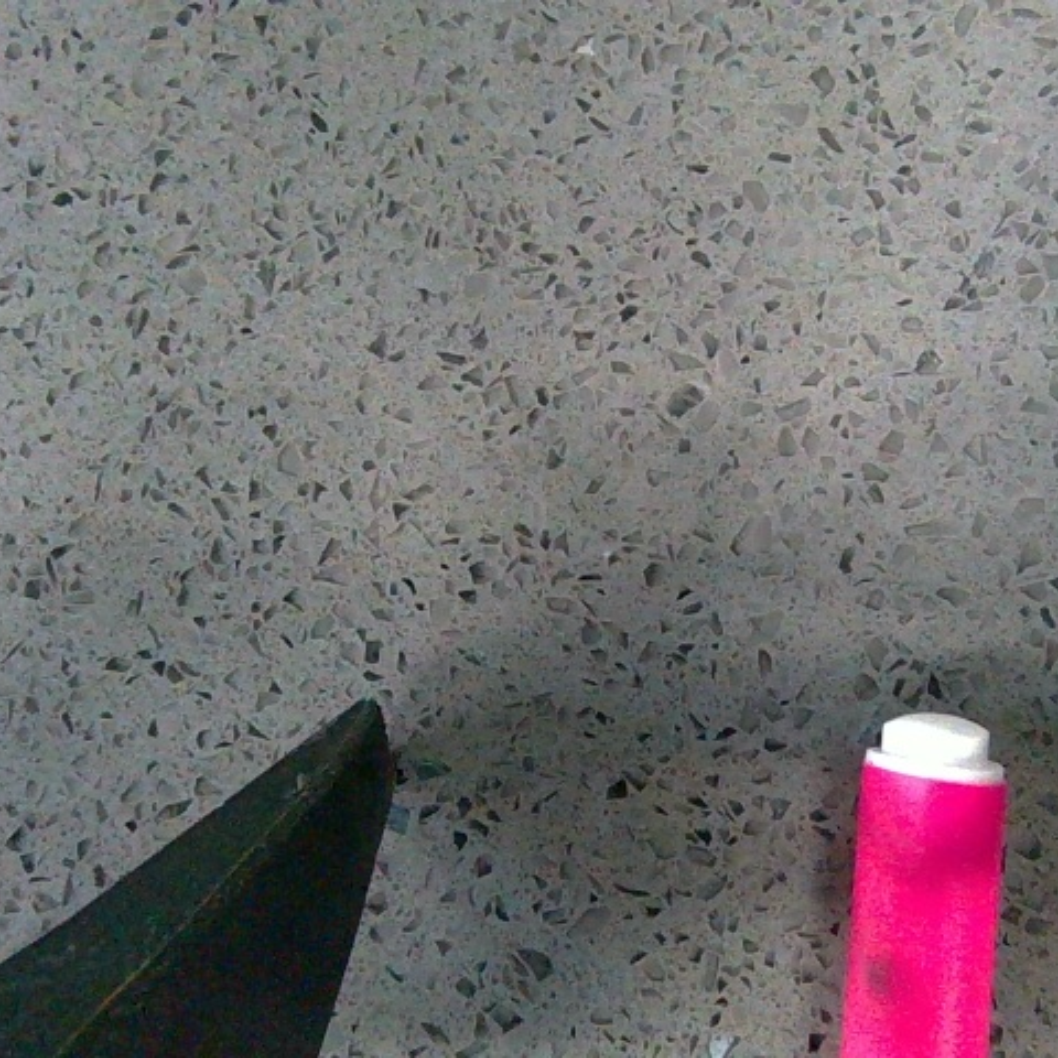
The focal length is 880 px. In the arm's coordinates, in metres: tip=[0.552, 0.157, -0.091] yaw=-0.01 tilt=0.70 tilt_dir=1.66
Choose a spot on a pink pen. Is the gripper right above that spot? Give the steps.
Pink pen: pixel (918, 997)
Where the gripper would land: (731, 735)
Offset right in the picture ≈ 0.019 m
Offset up in the picture ≈ -0.026 m
Picture right, in the arm's axes = (cos(yaw), sin(yaw)) = (cos(-0.01), sin(-0.01)) = (1.000, -0.010)
Picture up, in the arm's axes = (-sin(yaw), cos(yaw)) = (0.010, 1.000)
Move = offset right × picture right + offset up × picture up = 0.019 × (1.000, -0.010) + (-0.026) × (0.010, 1.000) = (0.019, -0.026) m
New position = tip + move = (0.552, 0.157) + (0.019, -0.026) = (0.571, 0.131) m
Distance to move = √(0.019² + (-0.026)²) = 0.032 m
Lined up (within 0.02 m)? 0.032 ≥ 0.02, so no
